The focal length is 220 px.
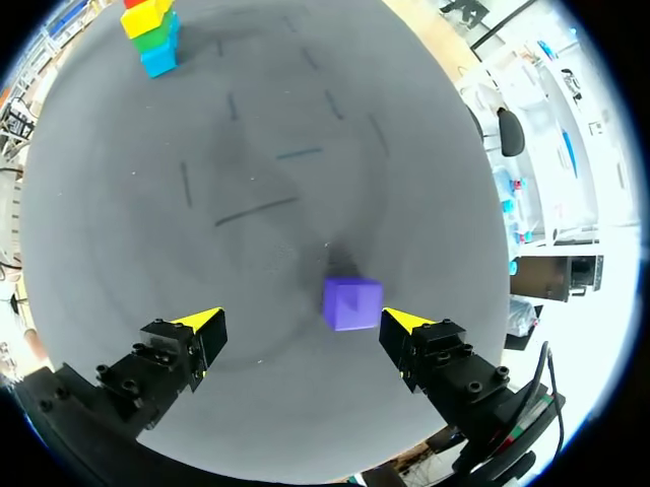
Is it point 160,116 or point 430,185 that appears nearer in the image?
point 160,116

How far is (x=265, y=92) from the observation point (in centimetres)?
14.8

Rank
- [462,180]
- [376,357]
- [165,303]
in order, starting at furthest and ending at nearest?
[462,180] → [376,357] → [165,303]

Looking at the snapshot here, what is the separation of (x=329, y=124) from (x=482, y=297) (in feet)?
0.834

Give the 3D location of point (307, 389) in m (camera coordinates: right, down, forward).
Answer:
(-0.003, 0.129, 0.148)

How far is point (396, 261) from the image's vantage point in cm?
16.4

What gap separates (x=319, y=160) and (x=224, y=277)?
0.358 feet

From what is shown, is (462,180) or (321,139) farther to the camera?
(462,180)

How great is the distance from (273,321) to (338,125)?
16.1cm

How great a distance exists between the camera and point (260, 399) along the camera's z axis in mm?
140

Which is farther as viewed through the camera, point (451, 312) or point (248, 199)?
point (451, 312)

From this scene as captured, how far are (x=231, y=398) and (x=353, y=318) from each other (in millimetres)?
130

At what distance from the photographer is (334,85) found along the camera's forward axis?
160 mm

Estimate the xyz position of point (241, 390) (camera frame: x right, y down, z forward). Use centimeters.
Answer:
(-5.8, 12.8, 13.7)

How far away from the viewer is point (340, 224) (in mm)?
156

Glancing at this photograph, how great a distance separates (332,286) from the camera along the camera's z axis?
5.13 inches

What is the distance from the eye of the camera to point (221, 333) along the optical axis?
100 millimetres

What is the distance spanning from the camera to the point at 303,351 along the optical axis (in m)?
0.148

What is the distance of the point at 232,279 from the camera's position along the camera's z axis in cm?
14.0

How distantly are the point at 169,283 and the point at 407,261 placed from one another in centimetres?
18.9

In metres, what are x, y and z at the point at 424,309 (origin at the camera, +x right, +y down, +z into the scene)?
(0.104, 0.068, 0.169)

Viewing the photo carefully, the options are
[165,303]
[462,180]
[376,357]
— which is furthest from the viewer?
[462,180]

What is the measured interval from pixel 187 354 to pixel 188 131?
0.513ft
